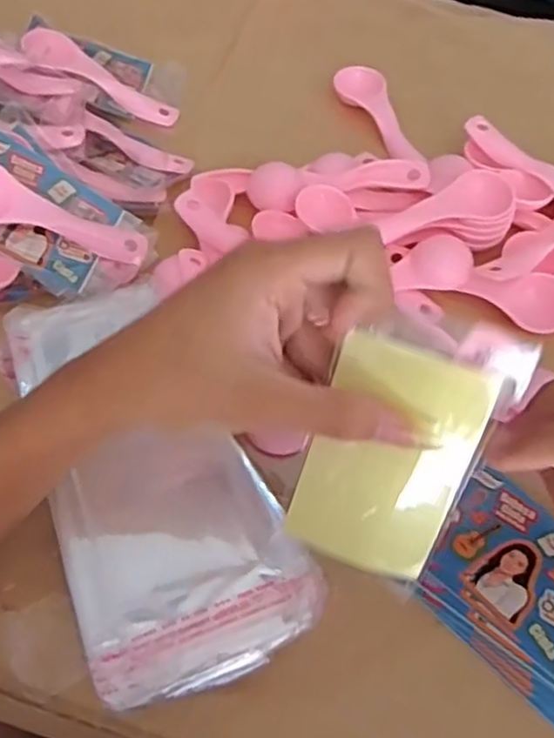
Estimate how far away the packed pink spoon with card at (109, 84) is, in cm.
49.0
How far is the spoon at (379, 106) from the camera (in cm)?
47.6
